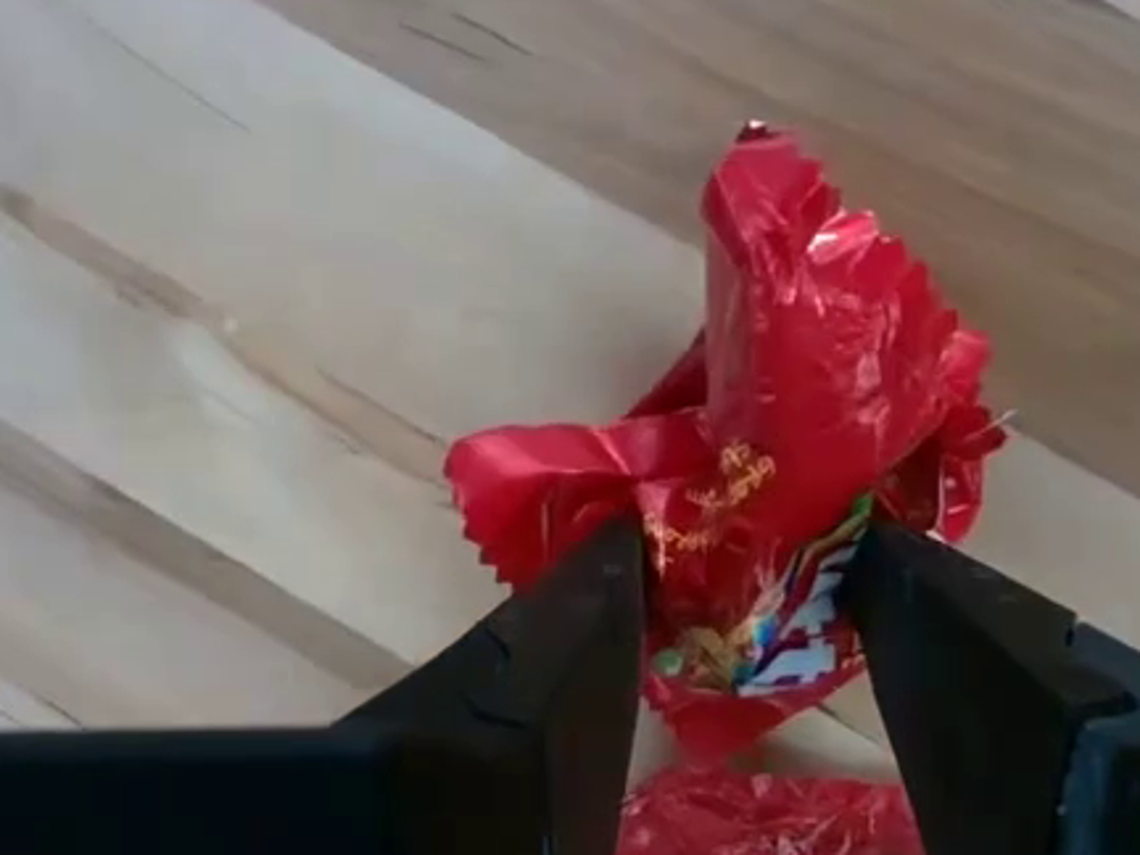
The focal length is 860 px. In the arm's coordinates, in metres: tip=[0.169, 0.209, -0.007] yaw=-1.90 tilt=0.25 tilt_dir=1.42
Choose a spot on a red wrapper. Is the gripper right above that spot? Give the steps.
Red wrapper: at (811, 426)
Spot straight below the gripper: (766, 549)
Gap right in the image ≈ 0.006 m
Gap up in the image ≈ 0.023 m
Image right, in the arm's axes = (cos(yaw), sin(yaw)) = (cos(-1.90), sin(-1.90)) = (-0.323, -0.946)
Image up, in the arm's axes = (-sin(yaw), cos(yaw)) = (0.946, -0.323)
Move = gap right × image right + gap up × image up = 0.006 × (-0.323, -0.946) + 0.023 × (0.946, -0.323) = (0.020, -0.013) m
Goal = tip + move = (0.169, 0.209) + (0.020, -0.013) = (0.189, 0.196) m
Distance to move = √(0.020² + (-0.013)²) = 0.024 m
Lined up (within 0.02 m)? 0.024 ≥ 0.02, so no
